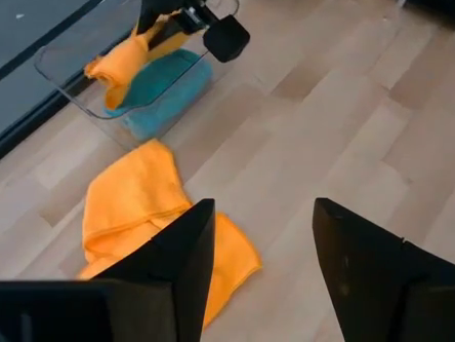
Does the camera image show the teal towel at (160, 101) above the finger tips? Yes.
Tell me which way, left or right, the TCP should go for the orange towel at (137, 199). For the orange towel at (137, 199), it's left.
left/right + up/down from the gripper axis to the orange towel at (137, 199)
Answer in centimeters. Move 13.0 cm left and 13.2 cm down.
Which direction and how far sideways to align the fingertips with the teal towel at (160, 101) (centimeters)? Best guess: 10.6 cm left.
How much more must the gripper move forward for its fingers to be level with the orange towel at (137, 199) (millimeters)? The orange towel at (137, 199) is 277 mm ahead.
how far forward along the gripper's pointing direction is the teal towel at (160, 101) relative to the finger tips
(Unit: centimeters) 33.9 cm ahead.
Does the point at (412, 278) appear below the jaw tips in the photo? Yes.
